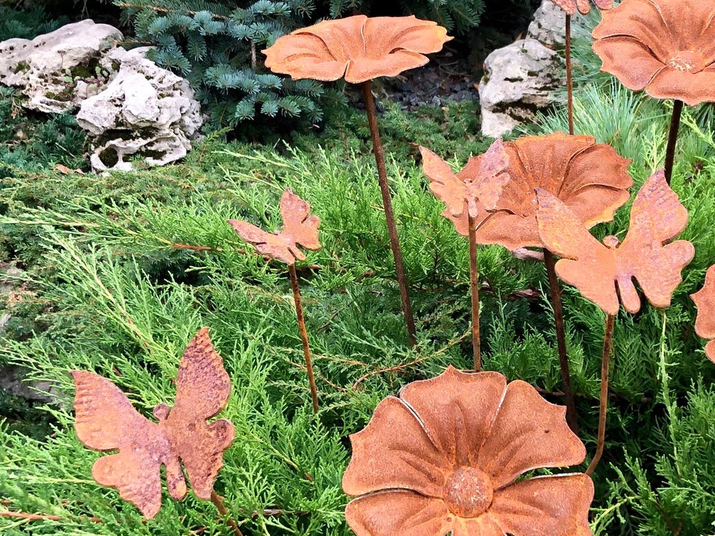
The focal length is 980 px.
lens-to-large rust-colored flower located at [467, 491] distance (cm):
56.9
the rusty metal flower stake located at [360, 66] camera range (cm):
67.7
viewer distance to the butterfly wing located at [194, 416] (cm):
53.3
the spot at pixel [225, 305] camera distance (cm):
91.8
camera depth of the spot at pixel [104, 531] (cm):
64.1
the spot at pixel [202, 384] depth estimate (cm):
53.7
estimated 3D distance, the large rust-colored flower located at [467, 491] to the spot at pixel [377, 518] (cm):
5.7
